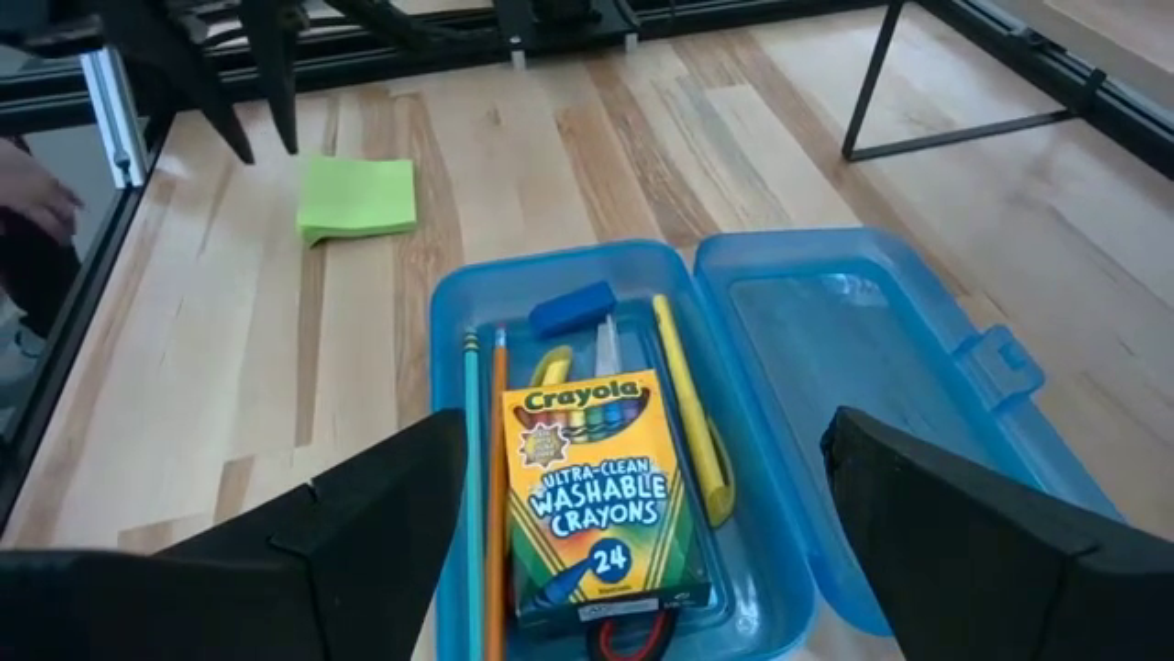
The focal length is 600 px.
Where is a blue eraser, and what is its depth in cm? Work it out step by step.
Location: (575, 307)
Edge pixels: (533, 328), (614, 297)
Size in the image = sqrt((614 - 533)^2 + (328 - 297)^2) = 87 px
True size ≈ 5.0 cm
Distance = focal length * true size / size in the image = 600 * 5.0 / 87 = 34.5 cm
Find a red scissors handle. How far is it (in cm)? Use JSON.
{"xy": [624, 634], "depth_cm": 23.7}
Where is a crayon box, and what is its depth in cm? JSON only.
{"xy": [597, 487], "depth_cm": 24.1}
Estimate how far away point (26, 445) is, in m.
0.315
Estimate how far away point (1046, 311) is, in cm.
34.9
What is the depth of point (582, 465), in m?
0.248
